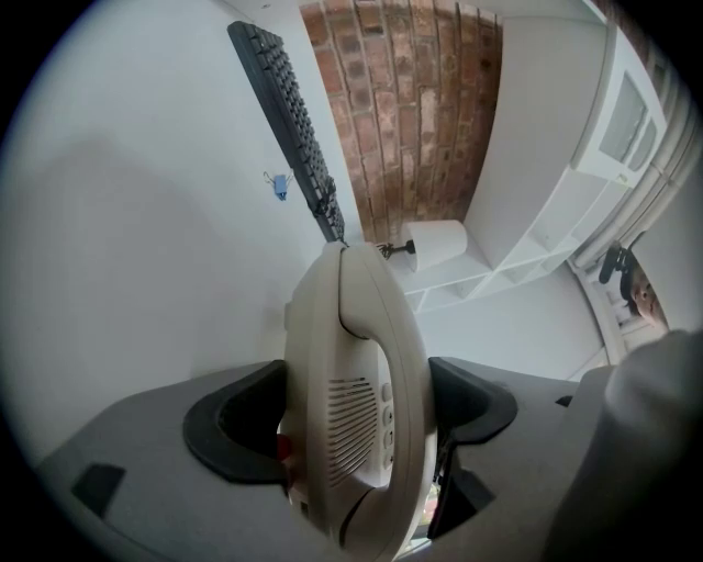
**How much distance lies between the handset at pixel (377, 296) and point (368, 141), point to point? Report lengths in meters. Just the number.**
0.491

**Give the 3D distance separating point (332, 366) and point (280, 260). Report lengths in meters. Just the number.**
0.124

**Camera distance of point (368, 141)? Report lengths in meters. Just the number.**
0.384

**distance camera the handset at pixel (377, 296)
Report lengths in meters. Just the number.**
0.097

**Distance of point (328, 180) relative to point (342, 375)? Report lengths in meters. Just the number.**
0.360

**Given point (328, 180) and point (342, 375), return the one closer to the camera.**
point (342, 375)

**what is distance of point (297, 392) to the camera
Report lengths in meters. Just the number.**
0.089

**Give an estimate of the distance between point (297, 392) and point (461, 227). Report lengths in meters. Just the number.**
0.546

